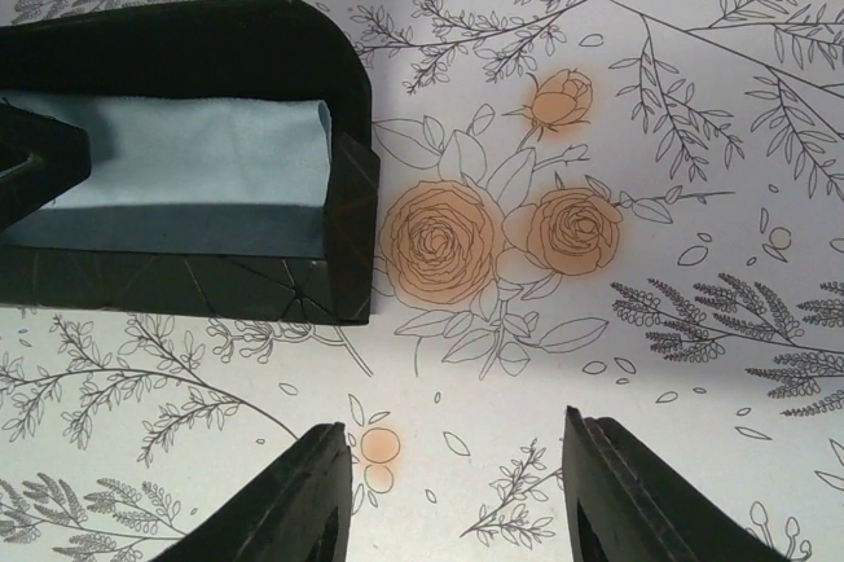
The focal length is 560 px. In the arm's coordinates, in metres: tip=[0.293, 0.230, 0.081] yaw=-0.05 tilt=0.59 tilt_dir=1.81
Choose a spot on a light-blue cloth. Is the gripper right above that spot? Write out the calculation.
Light-blue cloth: pixel (209, 180)
Where the gripper would land: (516, 398)
Offset right in the image ≈ -0.102 m
Offset up in the image ≈ 0.070 m
Image right, in the arm's axes = (cos(yaw), sin(yaw)) = (cos(-0.05), sin(-0.05)) = (0.999, -0.050)
Image up, in the arm's axes = (-sin(yaw), cos(yaw)) = (0.050, 0.999)
Move = offset right × image right + offset up × image up = -0.102 × (0.999, -0.050) + 0.070 × (0.050, 0.999) = (-0.098, 0.075) m
Goal = tip + move = (0.293, 0.230) + (-0.098, 0.075) = (0.195, 0.305) m
Length of the move = √((-0.098)² + 0.075²) = 0.123 m
Lined up (within 0.02 m)? 0.123 ≥ 0.02, so no
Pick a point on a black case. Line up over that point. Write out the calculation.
Black case: pixel (258, 47)
Where the gripper would land: (516, 398)
Offset right in the image ≈ -0.059 m
Offset up in the image ≈ 0.093 m
Image right, in the arm's axes = (cos(yaw), sin(yaw)) = (cos(-0.05), sin(-0.05)) = (0.999, -0.050)
Image up, in the arm's axes = (-sin(yaw), cos(yaw)) = (0.050, 0.999)
Move = offset right × image right + offset up × image up = -0.059 × (0.999, -0.050) + 0.093 × (0.050, 0.999) = (-0.054, 0.096) m
Goal = tip + move = (0.293, 0.230) + (-0.054, 0.096) = (0.239, 0.326) m
Length of the move = √((-0.054)² + 0.096²) = 0.110 m
Lined up to begin with (within 0.02 m)? 0.110 ≥ 0.02, so no
